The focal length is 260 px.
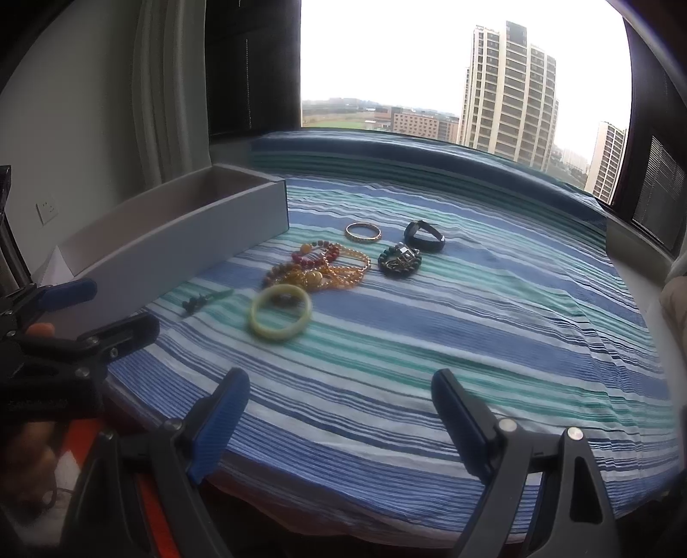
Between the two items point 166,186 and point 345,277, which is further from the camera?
point 166,186

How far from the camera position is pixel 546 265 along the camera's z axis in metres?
0.434

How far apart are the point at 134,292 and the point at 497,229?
0.731 meters

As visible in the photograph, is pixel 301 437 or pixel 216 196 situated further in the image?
pixel 216 196

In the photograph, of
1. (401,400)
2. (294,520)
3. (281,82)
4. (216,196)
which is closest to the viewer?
(294,520)

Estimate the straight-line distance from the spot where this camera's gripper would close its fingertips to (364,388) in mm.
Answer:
134

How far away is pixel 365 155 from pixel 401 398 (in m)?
0.691

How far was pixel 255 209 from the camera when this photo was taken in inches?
15.80

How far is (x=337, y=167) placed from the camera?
743 millimetres

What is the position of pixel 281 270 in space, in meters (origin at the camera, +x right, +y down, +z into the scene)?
(-0.085, -0.035, 0.371)

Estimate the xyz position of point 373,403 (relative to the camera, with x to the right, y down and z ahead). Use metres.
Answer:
(0.032, 0.103, 0.236)

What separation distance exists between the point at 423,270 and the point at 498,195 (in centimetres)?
47.5

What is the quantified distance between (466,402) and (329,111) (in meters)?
0.989

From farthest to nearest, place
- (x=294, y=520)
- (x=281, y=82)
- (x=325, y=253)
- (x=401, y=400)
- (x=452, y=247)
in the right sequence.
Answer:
1. (x=281, y=82)
2. (x=452, y=247)
3. (x=325, y=253)
4. (x=401, y=400)
5. (x=294, y=520)

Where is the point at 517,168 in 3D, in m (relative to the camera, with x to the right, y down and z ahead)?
(0.565, -0.404, 0.629)

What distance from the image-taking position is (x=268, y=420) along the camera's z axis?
8.55 inches

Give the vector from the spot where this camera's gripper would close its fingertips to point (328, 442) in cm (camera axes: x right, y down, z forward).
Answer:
(-1.1, 9.2, 7.5)

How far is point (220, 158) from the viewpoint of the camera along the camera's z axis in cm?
82.8

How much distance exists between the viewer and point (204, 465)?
0.064m

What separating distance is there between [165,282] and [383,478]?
1.254ft

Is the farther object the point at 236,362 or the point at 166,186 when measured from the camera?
the point at 166,186

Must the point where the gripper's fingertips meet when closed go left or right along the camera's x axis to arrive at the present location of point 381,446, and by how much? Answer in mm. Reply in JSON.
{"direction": "right", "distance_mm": 34}

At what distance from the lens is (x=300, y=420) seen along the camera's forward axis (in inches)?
8.68

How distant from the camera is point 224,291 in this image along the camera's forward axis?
347 mm

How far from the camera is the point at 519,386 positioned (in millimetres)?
241

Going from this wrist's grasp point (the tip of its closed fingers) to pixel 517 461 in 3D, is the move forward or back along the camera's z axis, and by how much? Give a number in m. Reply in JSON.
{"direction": "back", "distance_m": 0.078}

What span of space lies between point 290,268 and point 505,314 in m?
0.322
